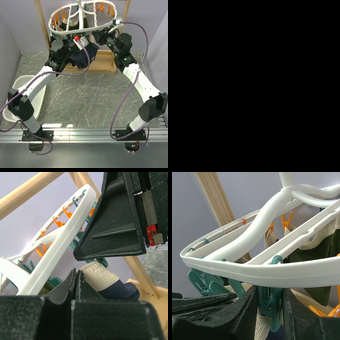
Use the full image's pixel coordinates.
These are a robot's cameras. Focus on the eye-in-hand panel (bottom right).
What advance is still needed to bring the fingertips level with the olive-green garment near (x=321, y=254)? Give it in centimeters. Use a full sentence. The forward distance from the fingertips along the gripper's pointing direction to the olive-green garment near (x=321, y=254) is 23.5 centimeters.
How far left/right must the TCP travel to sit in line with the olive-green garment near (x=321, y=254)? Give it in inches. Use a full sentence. Centering the tool tip on the olive-green garment near (x=321, y=254) calls for a sideways translation of 5.1 inches right.
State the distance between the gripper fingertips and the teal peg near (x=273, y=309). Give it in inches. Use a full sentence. The Euclidean distance from the gripper fingertips to the teal peg near (x=273, y=309) is 0.8 inches.
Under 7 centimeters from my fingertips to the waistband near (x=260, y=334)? Yes.
